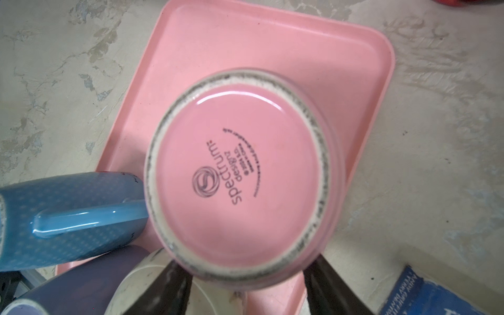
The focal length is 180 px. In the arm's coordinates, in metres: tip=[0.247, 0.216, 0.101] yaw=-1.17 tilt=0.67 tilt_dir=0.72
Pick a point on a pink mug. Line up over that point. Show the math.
Pink mug: pixel (239, 168)
Spot straight below the gripper: (247, 256)
Error right in the image ~ 0.005 m, ignoring height (the point only appears left of the landing spot because of the viewpoint)
Error up in the image ~ 0.040 m
Image right, in the arm's axes = (cos(yaw), sin(yaw)) = (cos(-1.17), sin(-1.17)) = (0.390, -0.921)
Image up, in the arm's axes = (-sin(yaw), cos(yaw)) = (0.921, 0.390)
Move = error right * image right + error up * image up = 0.005 * (0.390, -0.921) + 0.040 * (0.921, 0.390) = (0.039, 0.011) m
New position = tip + move = (0.247, 0.216) + (0.039, 0.011) = (0.286, 0.227) m
Distance to move = sqrt(0.039**2 + 0.011**2) = 0.041 m
Lined up before the move (within 0.02 m)? 0.041 >= 0.02, so no
